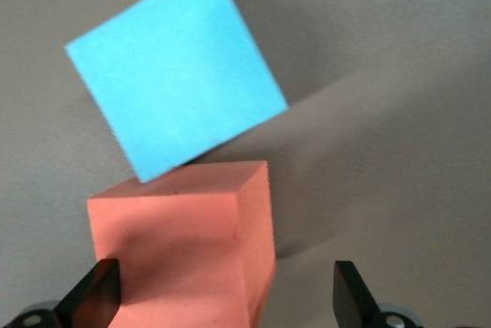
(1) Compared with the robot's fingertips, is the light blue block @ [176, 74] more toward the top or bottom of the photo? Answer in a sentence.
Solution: The light blue block @ [176, 74] is closer to the top edge than the robot's fingertips.
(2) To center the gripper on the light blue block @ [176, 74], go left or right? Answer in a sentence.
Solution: Relative to the gripper, the light blue block @ [176, 74] is on the left.
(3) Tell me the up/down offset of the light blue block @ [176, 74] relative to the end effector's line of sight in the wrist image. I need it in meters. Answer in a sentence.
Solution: In the gripper's frame, the light blue block @ [176, 74] sits relative to its pointing line, up or down, at 0.089 m up.
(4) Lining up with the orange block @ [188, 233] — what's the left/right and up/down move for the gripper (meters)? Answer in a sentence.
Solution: To point right at the orange block @ [188, 233], I need to shift 0.013 m left and 0.030 m up.
